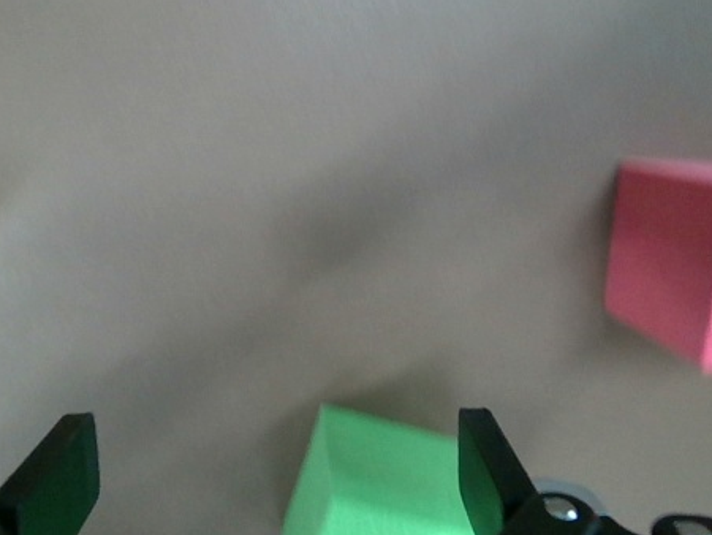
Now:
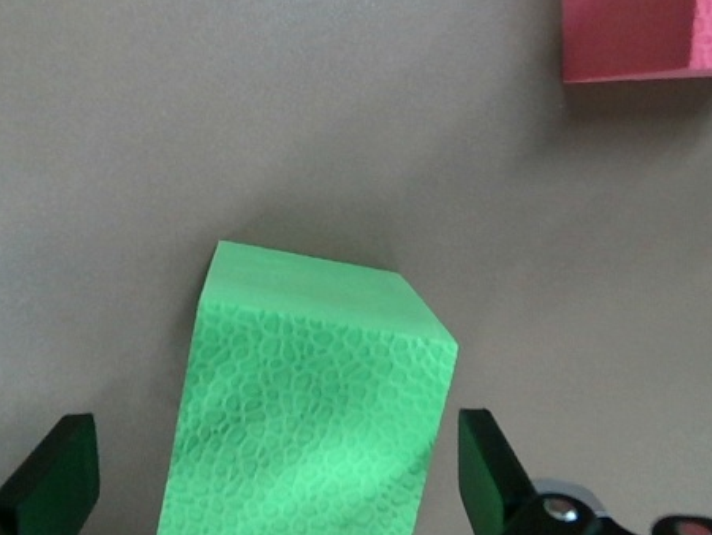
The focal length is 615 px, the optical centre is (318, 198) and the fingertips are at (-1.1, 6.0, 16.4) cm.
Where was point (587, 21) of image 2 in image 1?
[628, 276]
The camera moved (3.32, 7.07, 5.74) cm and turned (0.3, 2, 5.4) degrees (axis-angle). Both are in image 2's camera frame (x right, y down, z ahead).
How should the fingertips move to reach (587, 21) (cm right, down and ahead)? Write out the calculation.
Match in image 1: (628, 276)
Lens distortion: small
Without the rotation = (628, 276) rotated by (-0.3, -2, -5.4) degrees = (608, 250)
Shift in y = 250 - 21 = 229 px
Pixels from centre = 250 - 198 = 52 px
Depth = (focal length * move down - pixels from centre * move ahead) / shift = (615 * 7.07 - 52 * 5.74) / 229 = (4348.05 - 298.48) / 229 = 4049.57 / 229 = 17.7 cm
Right of the camera = (x - centre x) * depth / focal length = (587 - 318) * 17.7 / 615 = 7.7 cm
Down from the camera = (y - centre y) * depth / focal length = (21 - 198) * 17.7 / 615 = -5.1 cm
From the fingertips = (right, down, depth) - fingertips = (7.7, -5.1, 17.7) - (-1.1, 6.0, 16.4) = (8.8, -11.1, 1.3) cm
Would the fingertips close on that exact spot? no
